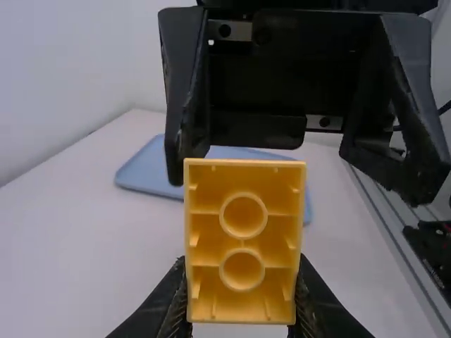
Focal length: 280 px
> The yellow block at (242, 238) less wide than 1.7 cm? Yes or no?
No
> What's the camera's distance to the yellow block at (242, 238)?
7.6 cm.
